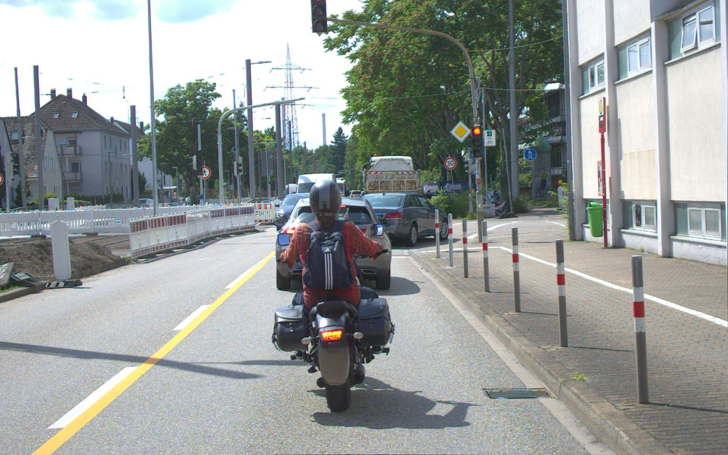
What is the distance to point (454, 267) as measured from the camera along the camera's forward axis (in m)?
23.7

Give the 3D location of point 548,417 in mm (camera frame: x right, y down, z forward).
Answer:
(1308, 1350, 9073)

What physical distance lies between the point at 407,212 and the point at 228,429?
25731 mm

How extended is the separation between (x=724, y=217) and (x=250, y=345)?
10.6 meters

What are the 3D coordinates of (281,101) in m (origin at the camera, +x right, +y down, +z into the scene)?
(-3.68, -5.50, 59.34)

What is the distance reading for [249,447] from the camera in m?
8.13

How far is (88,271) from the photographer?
2600cm

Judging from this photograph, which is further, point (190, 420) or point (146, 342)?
point (146, 342)

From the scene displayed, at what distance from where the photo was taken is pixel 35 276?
22.2m

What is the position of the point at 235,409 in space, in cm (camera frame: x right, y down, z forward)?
(-92, 135, 947)

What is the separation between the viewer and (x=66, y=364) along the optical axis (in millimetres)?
12261

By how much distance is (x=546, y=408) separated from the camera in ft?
31.1

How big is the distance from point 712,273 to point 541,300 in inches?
165

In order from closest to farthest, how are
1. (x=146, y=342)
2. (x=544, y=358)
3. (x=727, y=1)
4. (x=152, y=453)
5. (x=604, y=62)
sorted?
1. (x=152, y=453)
2. (x=544, y=358)
3. (x=146, y=342)
4. (x=727, y=1)
5. (x=604, y=62)

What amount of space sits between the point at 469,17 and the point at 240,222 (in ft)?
87.4

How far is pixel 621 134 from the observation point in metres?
27.6

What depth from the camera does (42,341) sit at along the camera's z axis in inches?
572

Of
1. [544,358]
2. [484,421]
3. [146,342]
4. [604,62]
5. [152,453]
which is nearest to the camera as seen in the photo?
[152,453]

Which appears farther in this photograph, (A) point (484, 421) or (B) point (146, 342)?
(B) point (146, 342)

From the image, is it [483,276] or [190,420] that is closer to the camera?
[190,420]

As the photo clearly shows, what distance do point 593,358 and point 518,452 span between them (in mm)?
3319

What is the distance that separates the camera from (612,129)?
2958cm

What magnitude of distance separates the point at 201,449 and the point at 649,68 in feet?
63.4
